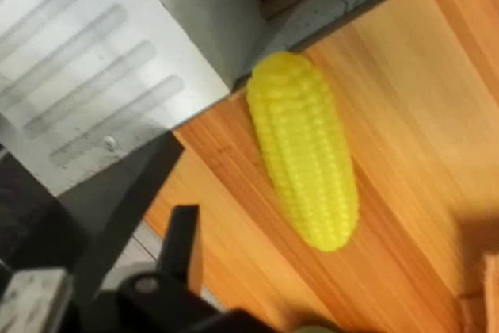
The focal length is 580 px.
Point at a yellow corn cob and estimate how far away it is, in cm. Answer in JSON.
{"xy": [304, 150], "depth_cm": 22.1}
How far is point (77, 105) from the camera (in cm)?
26.2
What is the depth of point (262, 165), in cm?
26.0
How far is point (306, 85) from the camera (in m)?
0.21
